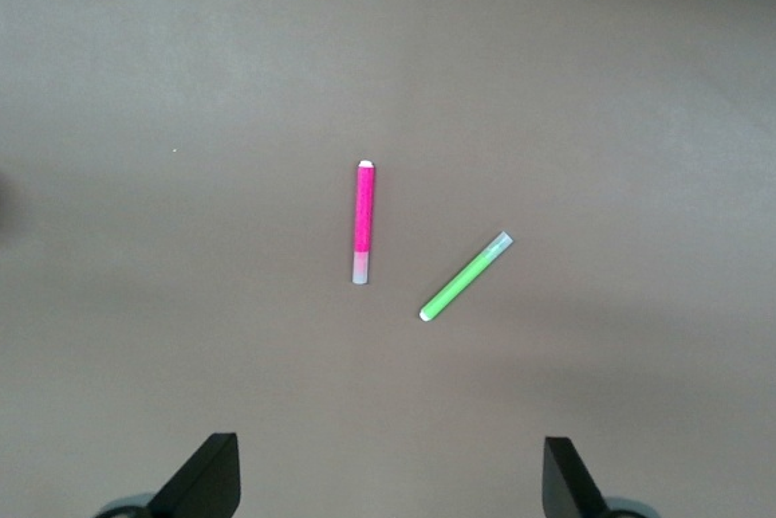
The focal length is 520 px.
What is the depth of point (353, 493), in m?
0.629
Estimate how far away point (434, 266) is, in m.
0.577
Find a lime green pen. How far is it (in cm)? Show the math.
Position in the image: (476, 266)
Endpoints: (421, 319), (508, 235)
Apparent span = √((508 - 421)² + (319 - 235)²) = 121 px
True span ≈ 13.3 cm
Distance from the camera = focal length × true span / apparent span = 520 × 13.3 / 121 = 57.2 cm
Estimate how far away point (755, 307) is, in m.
0.593
